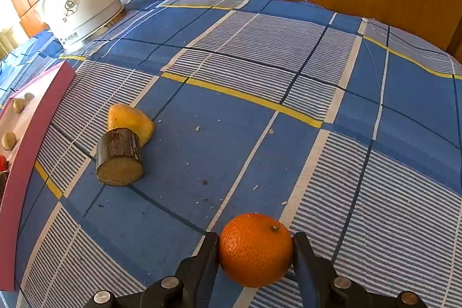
Compared with the orange at <255, 246>, the yellow fruit at <121, 115> sits to the left in the photo.
Considering only the image's vertical axis, the way the orange at <255, 246> lies from the yellow fruit at <121, 115> is down.
The depth of the yellow fruit at <121, 115> relative to the orange at <255, 246>, from the camera's perspective: farther.
